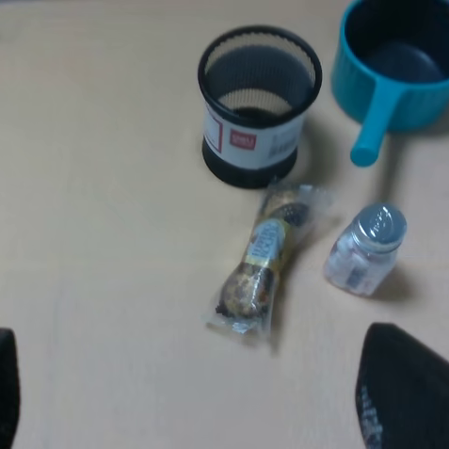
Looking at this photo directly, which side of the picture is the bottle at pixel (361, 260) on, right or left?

right

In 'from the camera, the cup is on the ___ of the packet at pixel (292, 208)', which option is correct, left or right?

right

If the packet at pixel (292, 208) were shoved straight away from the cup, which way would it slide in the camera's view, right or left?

left

